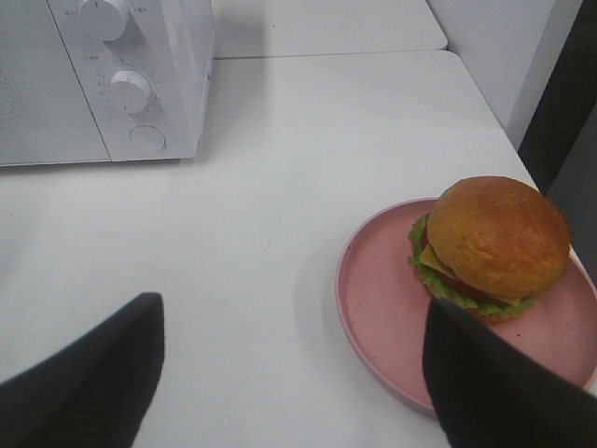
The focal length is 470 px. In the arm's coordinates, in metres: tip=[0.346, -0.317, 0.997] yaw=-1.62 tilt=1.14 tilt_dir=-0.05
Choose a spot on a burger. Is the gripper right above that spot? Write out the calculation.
Burger: pixel (492, 245)
Where the gripper would land: below the picture
Gap right in the picture ≈ 0.143 m
Gap up in the picture ≈ 0.151 m
Picture right, in the arm's axes = (cos(yaw), sin(yaw)) = (cos(-1.62), sin(-1.62)) = (-0.049, -0.999)
Picture up, in the arm's axes = (-sin(yaw), cos(yaw)) = (0.999, -0.049)
Move = gap right × picture right + gap up × picture up = 0.143 × (-0.049, -0.999) + 0.151 × (0.999, -0.049) = (0.144, -0.150) m
New position = tip + move = (0.346, -0.317) + (0.144, -0.150) = (0.490, -0.467) m
Length of the move = √(0.144² + (-0.150)²) = 0.208 m
Lined up (within 0.02 m)? 0.208 ≥ 0.02, so no
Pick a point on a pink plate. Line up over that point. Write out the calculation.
Pink plate: pixel (378, 308)
Where the gripper would land: below the picture
Gap right in the picture ≈ 0.074 m
Gap up in the picture ≈ 0.153 m
Picture right, in the arm's axes = (cos(yaw), sin(yaw)) = (cos(-1.62), sin(-1.62)) = (-0.049, -0.999)
Picture up, in the arm's axes = (-sin(yaw), cos(yaw)) = (0.999, -0.049)
Move = gap right × picture right + gap up × picture up = 0.074 × (-0.049, -0.999) + 0.153 × (0.999, -0.049) = (0.149, -0.081) m
New position = tip + move = (0.346, -0.317) + (0.149, -0.081) = (0.495, -0.398) m
Length of the move = √(0.149² + (-0.081)²) = 0.170 m
Lined up already (within 0.02 m)? 0.170 ≥ 0.02, so no
